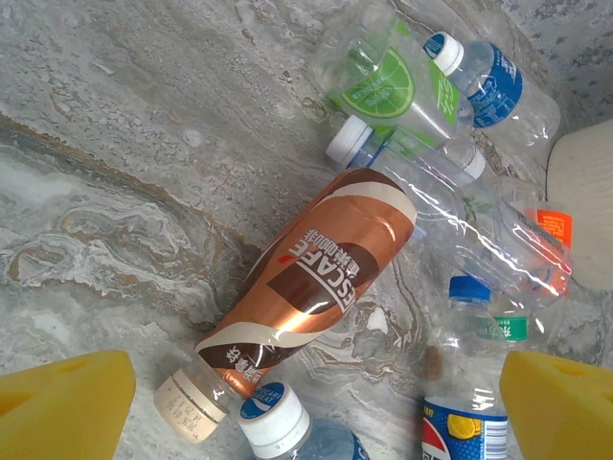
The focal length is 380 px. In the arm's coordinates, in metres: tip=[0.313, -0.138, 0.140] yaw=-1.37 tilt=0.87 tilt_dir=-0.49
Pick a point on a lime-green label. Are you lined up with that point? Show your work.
Lime-green label: pixel (393, 91)
Spot straight below the gripper: (169, 335)
Gap right in the picture ~ 0.112 m
Gap up in the picture ~ 0.148 m
Picture right, in the arm's axes = (cos(yaw), sin(yaw)) = (cos(-1.37), sin(-1.37)) = (0.199, -0.980)
Picture up, in the arm's axes = (-sin(yaw), cos(yaw)) = (0.980, 0.199)
Move = gap right * picture right + gap up * picture up = 0.112 * (0.199, -0.980) + 0.148 * (0.980, 0.199) = (0.167, -0.080) m
Goal = tip + move = (0.313, -0.138) + (0.167, -0.080) = (0.480, -0.218) m
Length of the move = sqrt(0.167**2 + (-0.080)**2) = 0.185 m
Lined up (within 0.02 m)? 0.185 >= 0.02, so no
